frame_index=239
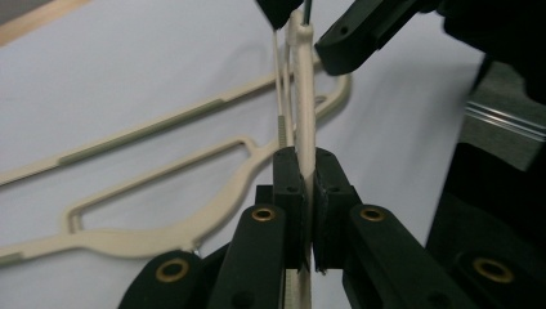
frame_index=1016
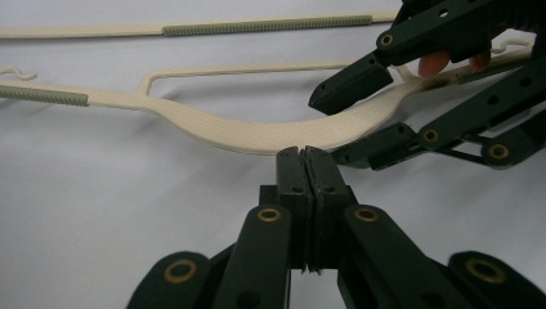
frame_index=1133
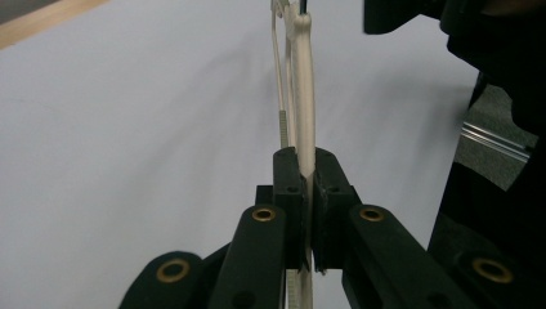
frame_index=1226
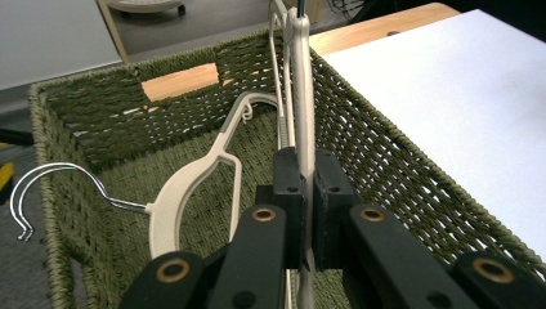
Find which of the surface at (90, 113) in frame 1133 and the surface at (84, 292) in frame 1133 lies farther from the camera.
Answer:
surface at (90, 113) in frame 1133
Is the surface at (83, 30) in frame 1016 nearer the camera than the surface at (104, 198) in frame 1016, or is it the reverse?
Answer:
surface at (104, 198) in frame 1016
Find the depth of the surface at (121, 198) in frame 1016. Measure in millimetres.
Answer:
147
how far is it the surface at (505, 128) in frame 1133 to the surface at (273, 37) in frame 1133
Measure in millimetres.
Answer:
1241
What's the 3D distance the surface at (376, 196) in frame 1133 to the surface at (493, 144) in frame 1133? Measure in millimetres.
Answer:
1154
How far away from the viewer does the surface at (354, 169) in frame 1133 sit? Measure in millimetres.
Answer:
257
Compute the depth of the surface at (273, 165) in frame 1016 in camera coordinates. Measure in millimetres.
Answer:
155
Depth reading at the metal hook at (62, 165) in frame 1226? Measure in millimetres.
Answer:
198
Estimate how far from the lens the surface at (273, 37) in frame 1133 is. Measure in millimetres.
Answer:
359
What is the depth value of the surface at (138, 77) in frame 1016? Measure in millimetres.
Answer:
179
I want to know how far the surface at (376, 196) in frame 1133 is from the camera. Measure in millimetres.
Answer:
242
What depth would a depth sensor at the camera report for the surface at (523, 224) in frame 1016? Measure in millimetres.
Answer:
143
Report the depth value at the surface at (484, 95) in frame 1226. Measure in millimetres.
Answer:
464
